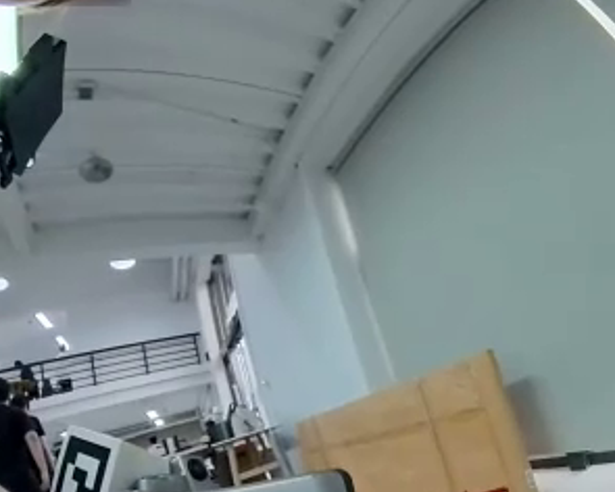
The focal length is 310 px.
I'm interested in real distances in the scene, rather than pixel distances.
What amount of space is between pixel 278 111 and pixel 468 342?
2.094 metres

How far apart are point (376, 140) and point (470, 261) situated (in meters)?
1.101

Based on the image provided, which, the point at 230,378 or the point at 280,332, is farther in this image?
the point at 230,378

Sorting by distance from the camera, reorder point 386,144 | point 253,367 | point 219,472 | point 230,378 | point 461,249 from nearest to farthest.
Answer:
point 461,249, point 386,144, point 219,472, point 253,367, point 230,378

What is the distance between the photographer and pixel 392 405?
55.62 inches

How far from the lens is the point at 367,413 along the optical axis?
1.597 metres

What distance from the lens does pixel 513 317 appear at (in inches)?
42.75

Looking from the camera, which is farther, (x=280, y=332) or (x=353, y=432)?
(x=280, y=332)

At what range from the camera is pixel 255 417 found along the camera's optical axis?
2.941 metres

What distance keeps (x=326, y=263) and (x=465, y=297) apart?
1025 mm

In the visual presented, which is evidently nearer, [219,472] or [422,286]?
[422,286]

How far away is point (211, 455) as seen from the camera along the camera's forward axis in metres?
2.639

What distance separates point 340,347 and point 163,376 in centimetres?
695.7

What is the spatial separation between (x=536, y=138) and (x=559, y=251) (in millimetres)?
491

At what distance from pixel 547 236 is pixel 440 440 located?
1005mm

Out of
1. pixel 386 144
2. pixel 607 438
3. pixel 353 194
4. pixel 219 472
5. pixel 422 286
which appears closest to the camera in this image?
pixel 607 438

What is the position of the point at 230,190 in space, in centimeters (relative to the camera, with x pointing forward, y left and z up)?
(310.5, 69.4, 49.9)

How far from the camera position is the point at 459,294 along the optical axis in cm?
136.7

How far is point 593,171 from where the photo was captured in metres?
0.856

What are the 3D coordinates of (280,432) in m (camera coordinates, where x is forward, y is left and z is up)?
(2.852, 0.378, -1.763)

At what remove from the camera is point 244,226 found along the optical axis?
3411 millimetres

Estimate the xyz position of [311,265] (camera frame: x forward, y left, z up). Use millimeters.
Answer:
(2345, -27, -138)

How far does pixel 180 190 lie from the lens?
116.52 inches
